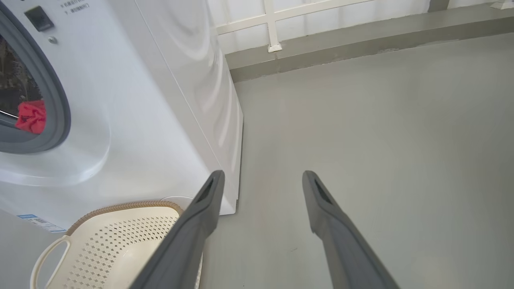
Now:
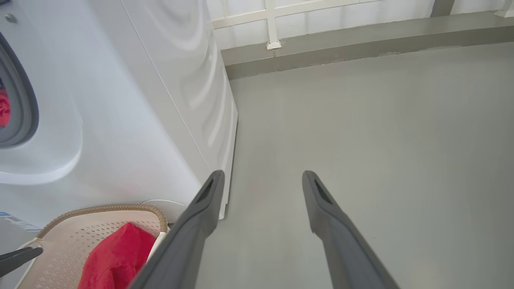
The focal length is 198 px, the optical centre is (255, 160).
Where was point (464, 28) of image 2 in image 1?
[461, 21]
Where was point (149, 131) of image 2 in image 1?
[170, 132]
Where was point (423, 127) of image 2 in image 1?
[422, 120]
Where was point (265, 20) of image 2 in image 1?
[265, 24]
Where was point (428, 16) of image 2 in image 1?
[425, 11]
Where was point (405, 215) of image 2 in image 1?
[407, 203]
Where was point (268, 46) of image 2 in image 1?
[269, 49]
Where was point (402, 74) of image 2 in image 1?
[401, 70]
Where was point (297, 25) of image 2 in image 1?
[297, 27]
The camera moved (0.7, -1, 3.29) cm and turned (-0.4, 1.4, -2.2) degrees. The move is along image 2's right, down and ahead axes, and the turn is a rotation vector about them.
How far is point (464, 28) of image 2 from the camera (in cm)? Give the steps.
In image 1: (461, 21)
Lens distortion: too large to triangulate
Depth ≈ 85.1 cm
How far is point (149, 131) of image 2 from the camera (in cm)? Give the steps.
In image 1: (170, 132)
Lens distortion: small
Corrected for the turn = (170, 132) rotated by (0.4, -1.4, 2.2) degrees = (165, 127)
Disparity in x = 165 - 149 = 16 px
Pixels from centre = 165 - 255 = -90 px
Depth = (focal length × move right - pixels from centre × move ahead) / disparity = (198 × 0.7 - (-90) × 3.29) / 16 = (138.6 - (-296.1)) / 16 = 434.7 / 16 = 27.2 cm
